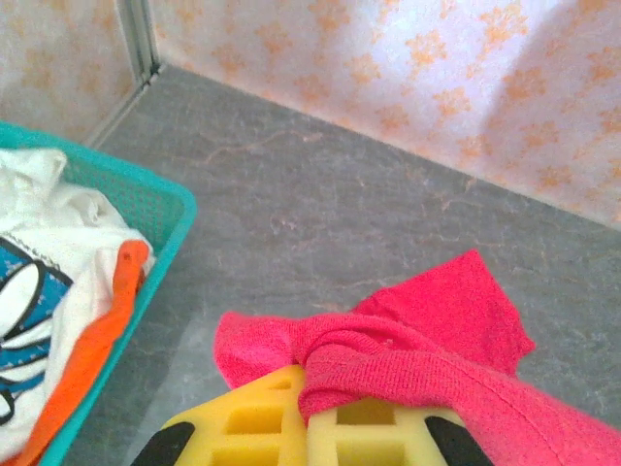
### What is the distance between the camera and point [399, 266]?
Around 529mm.

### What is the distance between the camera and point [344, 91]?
Around 607mm.

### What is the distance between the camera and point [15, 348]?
Around 371mm.

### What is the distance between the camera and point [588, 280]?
Around 577mm.

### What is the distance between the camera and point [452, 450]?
Around 55mm.

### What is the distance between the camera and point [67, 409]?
Around 283mm.

